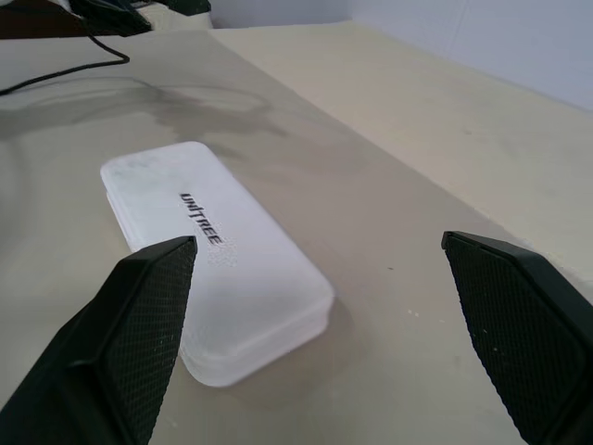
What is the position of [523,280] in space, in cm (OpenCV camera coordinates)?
(4.4, 1.1, 6.8)

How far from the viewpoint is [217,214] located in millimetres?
232

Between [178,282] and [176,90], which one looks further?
[176,90]

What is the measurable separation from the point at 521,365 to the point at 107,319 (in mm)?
75

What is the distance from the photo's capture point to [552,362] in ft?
0.200

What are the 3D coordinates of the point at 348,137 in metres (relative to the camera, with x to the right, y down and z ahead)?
(0.064, -0.095, 0.414)

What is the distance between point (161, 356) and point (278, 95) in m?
0.448

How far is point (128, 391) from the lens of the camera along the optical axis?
61 mm

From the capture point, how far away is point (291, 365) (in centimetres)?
19.3

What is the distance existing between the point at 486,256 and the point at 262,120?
1.215ft

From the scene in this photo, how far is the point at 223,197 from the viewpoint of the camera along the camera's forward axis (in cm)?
24.8

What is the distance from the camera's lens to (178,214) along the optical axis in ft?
0.750

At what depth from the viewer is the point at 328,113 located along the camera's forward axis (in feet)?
1.498

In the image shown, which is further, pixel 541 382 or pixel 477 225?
pixel 477 225

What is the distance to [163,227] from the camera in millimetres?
219

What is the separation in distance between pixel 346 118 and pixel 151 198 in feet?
0.948

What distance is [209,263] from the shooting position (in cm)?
19.7

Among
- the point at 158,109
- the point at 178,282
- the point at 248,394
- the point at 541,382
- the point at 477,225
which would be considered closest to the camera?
the point at 541,382

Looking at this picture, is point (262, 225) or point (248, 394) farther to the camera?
point (262, 225)

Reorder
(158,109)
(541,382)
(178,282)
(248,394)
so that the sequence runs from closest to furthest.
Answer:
(541,382), (178,282), (248,394), (158,109)

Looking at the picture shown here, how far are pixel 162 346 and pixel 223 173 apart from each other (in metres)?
0.206

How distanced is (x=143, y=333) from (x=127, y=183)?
209mm

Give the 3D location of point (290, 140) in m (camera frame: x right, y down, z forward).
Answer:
(-0.001, -0.087, 0.390)
